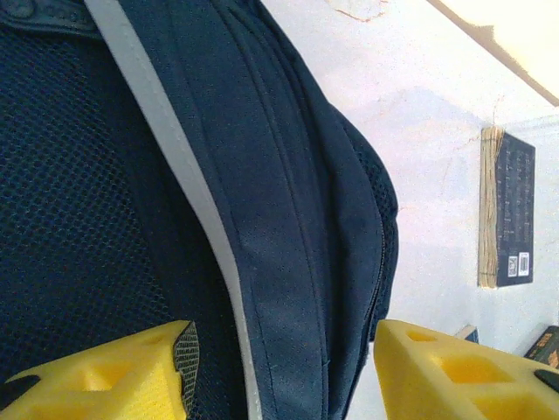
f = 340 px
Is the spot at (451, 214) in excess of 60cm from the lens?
No

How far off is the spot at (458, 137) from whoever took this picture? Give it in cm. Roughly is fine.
37cm

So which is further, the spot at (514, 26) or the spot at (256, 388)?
The spot at (514, 26)

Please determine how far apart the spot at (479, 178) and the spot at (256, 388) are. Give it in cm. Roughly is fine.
38cm

